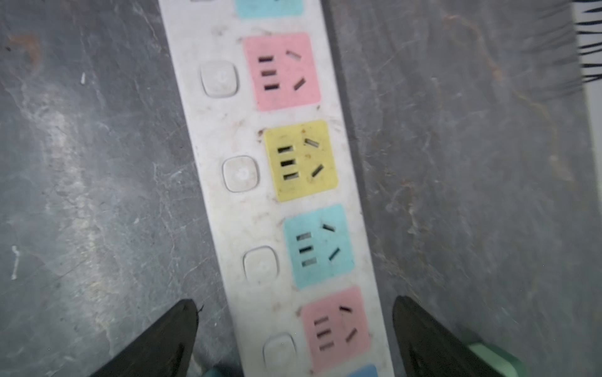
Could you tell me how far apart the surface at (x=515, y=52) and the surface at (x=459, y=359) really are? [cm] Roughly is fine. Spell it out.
Twenty-five centimetres.

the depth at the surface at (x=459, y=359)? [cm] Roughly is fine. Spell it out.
Six centimetres.

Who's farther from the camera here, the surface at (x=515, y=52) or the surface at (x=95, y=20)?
The surface at (x=515, y=52).

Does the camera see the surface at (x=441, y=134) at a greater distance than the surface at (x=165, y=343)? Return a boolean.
True

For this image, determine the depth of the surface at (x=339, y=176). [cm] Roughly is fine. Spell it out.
Eleven centimetres.

